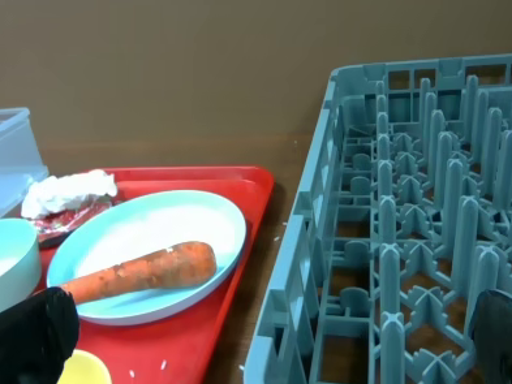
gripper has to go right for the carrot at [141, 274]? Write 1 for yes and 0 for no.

0

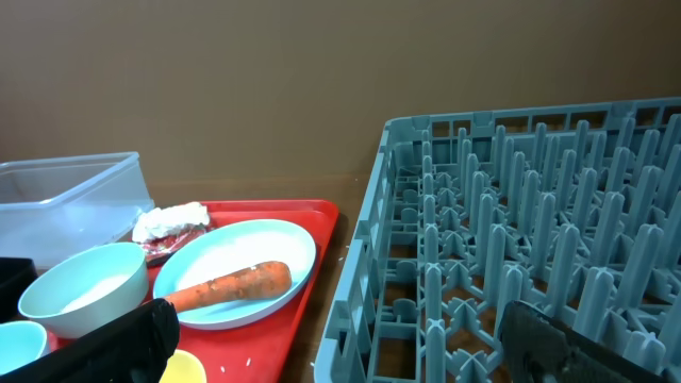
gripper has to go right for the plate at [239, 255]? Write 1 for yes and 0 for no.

0

